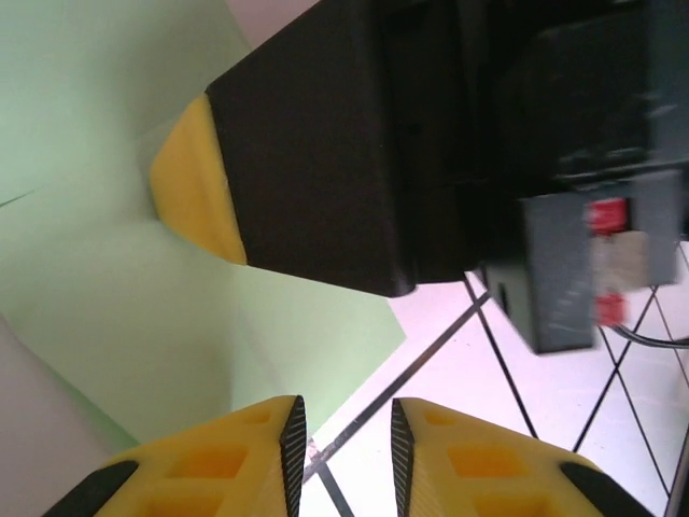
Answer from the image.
Give me the range from the camera to the thin pale mint-green paper sheet at pixel <173, 336>.
Answer:
11.2 centimetres
left or right to line up w/ the thin pale mint-green paper sheet at pixel <173, 336>?
Answer:
left
